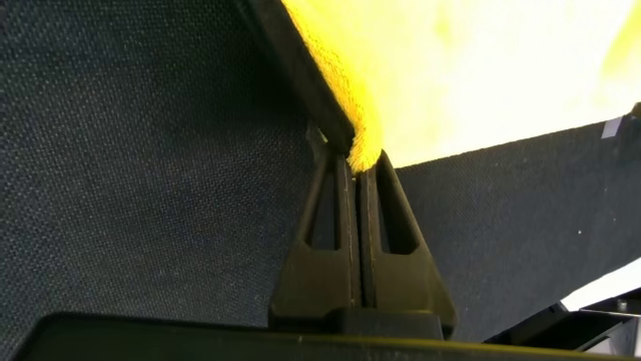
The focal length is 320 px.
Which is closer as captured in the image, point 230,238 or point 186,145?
point 186,145

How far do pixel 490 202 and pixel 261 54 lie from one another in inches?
6.88

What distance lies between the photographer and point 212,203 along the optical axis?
5.16 inches

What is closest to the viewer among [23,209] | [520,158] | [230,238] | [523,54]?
[23,209]

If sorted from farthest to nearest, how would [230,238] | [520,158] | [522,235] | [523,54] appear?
[522,235] → [520,158] → [523,54] → [230,238]

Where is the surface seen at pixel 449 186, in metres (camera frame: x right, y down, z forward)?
(0.079, 0.004, 0.189)

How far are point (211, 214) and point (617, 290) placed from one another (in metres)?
0.55

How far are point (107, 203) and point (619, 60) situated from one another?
0.990ft

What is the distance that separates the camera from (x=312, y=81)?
0.12 metres

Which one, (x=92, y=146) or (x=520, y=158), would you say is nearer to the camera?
(x=92, y=146)

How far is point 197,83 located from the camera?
0.12 metres

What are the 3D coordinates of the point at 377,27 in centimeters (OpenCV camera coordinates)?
(2.7, -6.4, 13.7)

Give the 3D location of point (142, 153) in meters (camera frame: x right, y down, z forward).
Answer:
(-0.061, -0.009, 0.114)

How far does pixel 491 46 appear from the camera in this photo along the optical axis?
0.17 meters

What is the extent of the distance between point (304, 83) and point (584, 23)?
18.4 centimetres

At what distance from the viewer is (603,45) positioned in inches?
7.91

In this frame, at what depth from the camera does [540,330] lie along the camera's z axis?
39.7 cm

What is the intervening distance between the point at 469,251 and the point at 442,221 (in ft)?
0.14

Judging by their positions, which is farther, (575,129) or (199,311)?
(575,129)

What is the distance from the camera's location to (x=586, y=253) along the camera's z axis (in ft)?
1.00

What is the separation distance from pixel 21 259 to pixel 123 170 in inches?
1.74

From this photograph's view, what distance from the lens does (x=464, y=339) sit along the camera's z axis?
10.40 inches

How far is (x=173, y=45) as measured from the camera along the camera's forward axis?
0.11m
